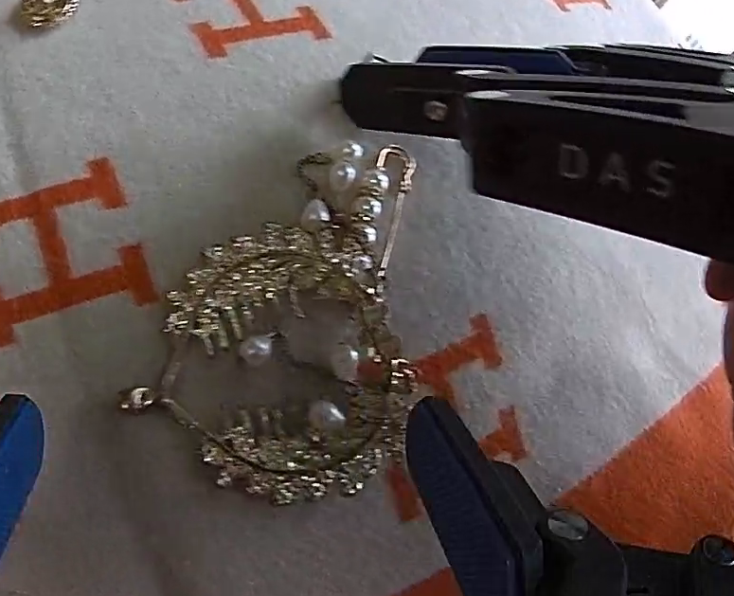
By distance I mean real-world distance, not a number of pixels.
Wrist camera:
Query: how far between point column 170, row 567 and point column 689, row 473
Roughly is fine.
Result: Just about 184 millimeters.
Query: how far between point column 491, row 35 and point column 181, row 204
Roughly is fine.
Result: Just about 148 millimeters.
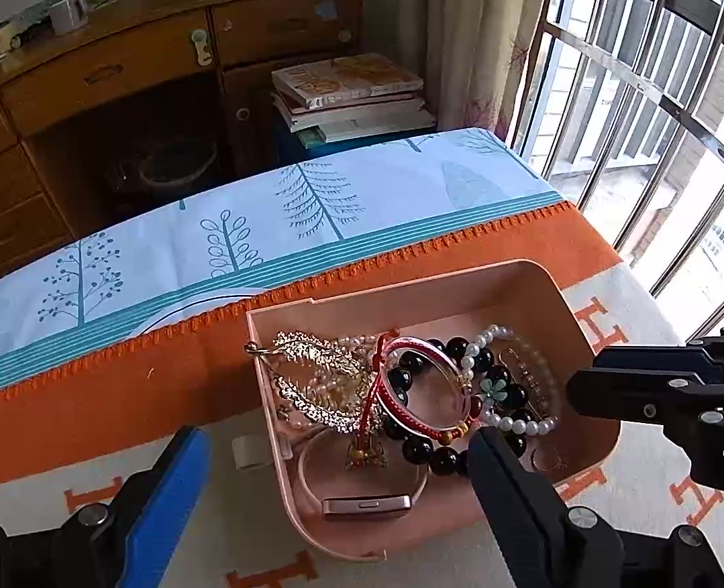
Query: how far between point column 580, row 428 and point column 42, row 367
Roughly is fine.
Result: Just about 365 millimeters.
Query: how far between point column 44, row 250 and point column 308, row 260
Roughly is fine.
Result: Just about 1036 millimeters.
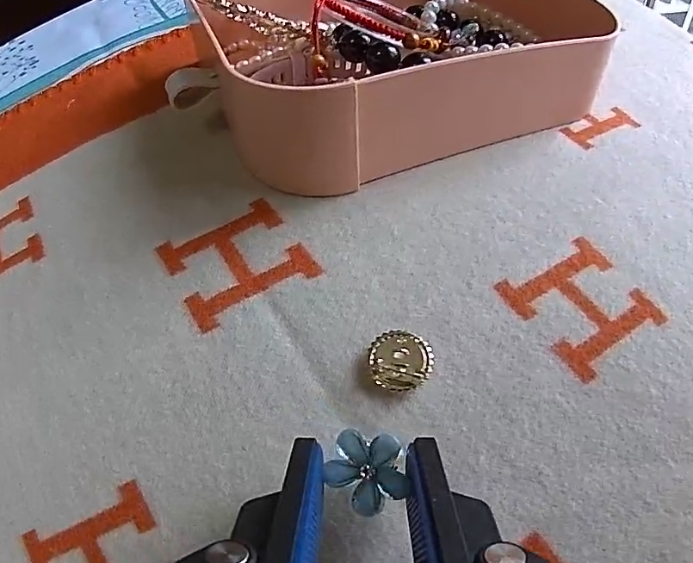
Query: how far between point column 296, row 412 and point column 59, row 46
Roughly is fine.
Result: Just about 312 millimeters.
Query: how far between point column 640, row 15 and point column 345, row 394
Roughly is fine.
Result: Just about 335 millimeters.
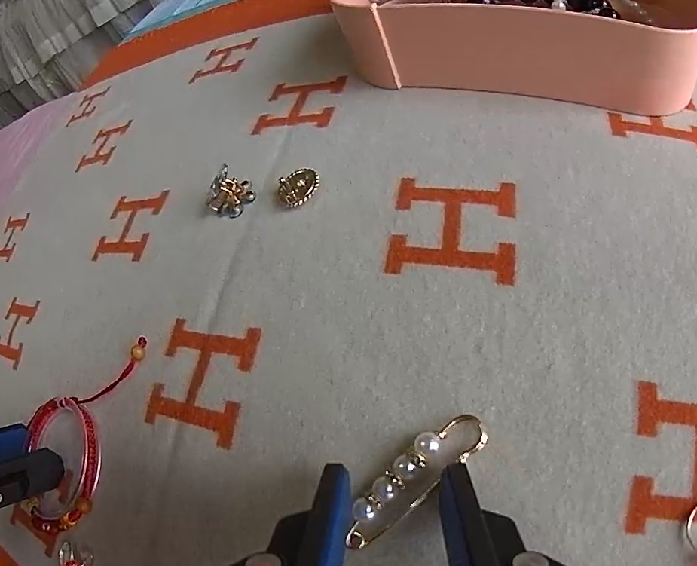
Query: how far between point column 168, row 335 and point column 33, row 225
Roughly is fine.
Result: Just about 212 millimeters.
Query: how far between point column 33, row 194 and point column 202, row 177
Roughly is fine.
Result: Just about 217 millimeters.
